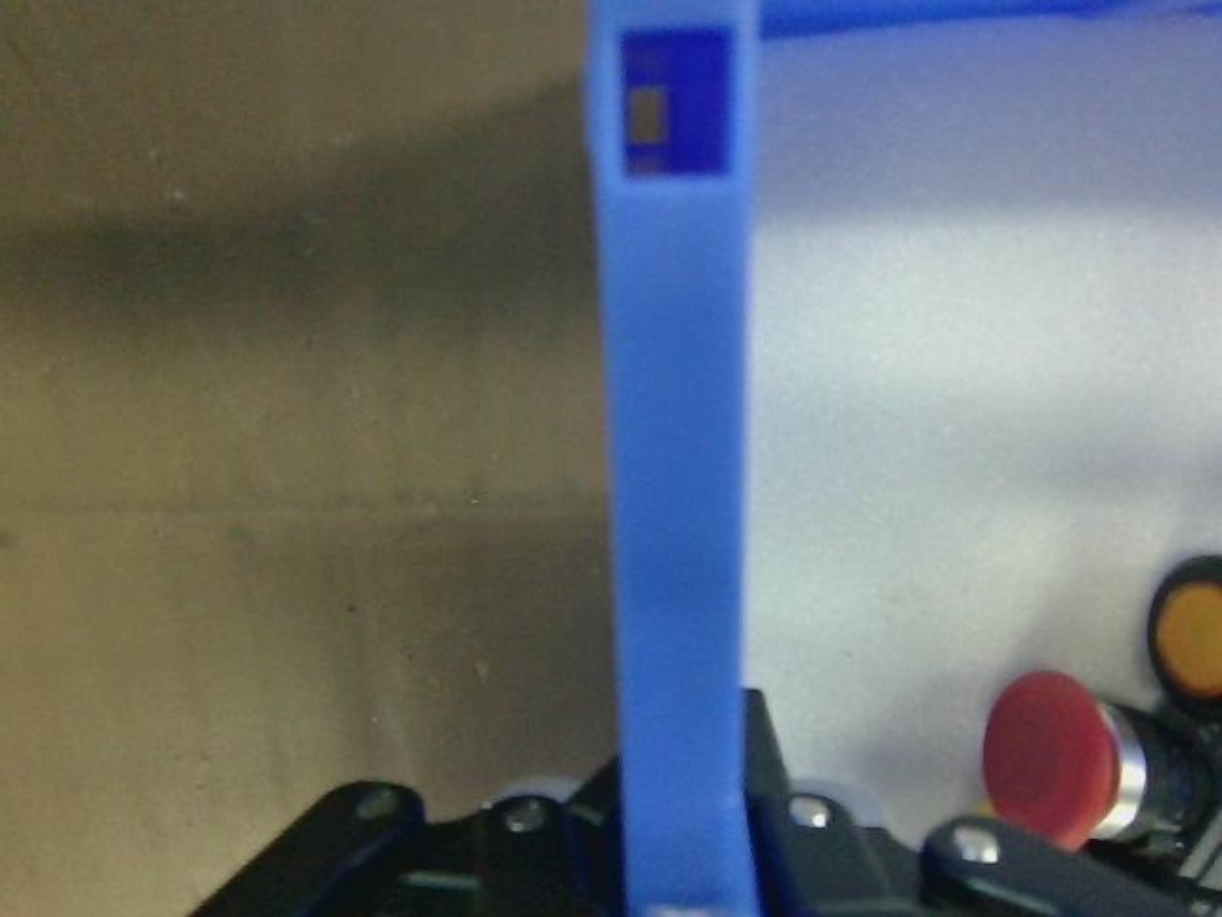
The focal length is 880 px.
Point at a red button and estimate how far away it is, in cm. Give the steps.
Location: (1051, 746)
Edges: (987, 724), (1116, 787)
Span in pixels = sqrt((1116 - 987)^2 + (787 - 724)^2) = 144 px
True span: about 3.2 cm
Distance = focal length * true span / span in pixels = 880 * 3.2 / 144 = 19.6 cm
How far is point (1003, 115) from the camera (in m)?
0.194
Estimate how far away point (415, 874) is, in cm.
10.7
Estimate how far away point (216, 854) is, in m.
0.254
